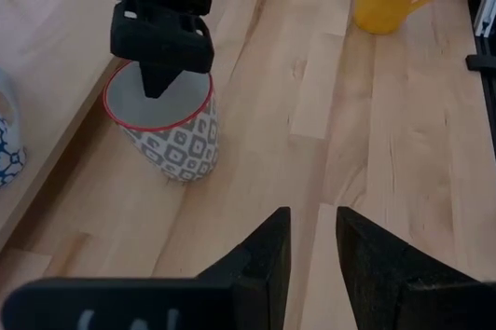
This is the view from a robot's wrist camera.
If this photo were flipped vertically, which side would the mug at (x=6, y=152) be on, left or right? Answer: left
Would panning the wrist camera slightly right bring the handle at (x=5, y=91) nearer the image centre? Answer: no
